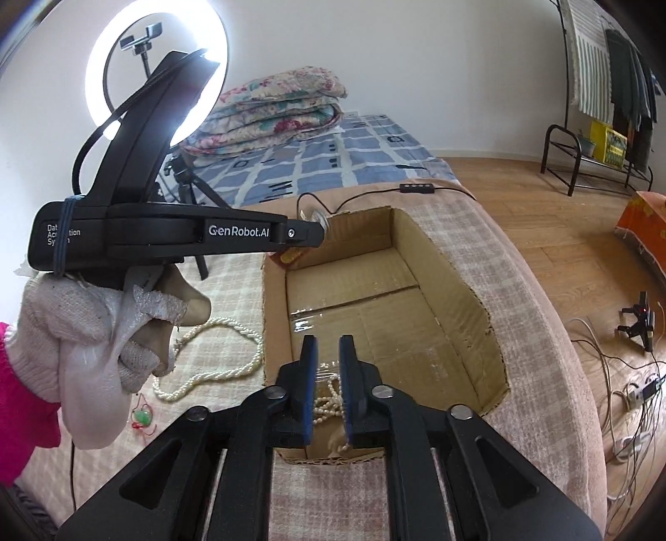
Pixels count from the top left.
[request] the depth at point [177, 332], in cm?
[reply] 29.7 centimeters
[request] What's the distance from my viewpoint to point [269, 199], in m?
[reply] 0.569 meters
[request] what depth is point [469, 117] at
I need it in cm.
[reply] 119.7 centimeters
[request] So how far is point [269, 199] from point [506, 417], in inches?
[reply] 23.1 inches
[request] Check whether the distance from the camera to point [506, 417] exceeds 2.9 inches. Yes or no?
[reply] yes
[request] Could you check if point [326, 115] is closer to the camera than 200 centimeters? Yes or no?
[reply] yes
